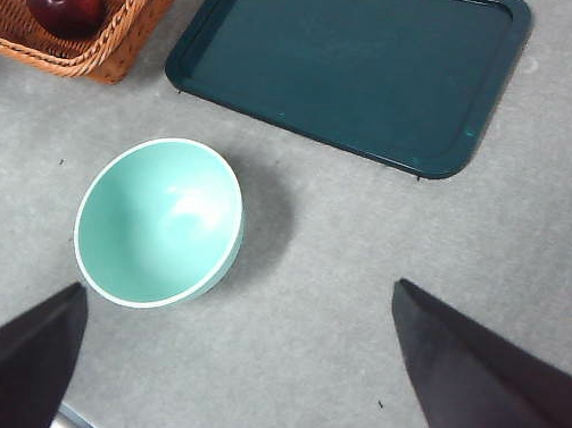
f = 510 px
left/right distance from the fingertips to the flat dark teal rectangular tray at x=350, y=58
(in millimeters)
89 millimeters right

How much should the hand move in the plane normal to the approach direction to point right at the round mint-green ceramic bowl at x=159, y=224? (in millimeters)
62 millimeters left and 106 millimeters down

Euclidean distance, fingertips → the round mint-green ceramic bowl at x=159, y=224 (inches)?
10.9 inches

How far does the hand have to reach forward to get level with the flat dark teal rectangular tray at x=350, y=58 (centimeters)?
31.5 centimeters

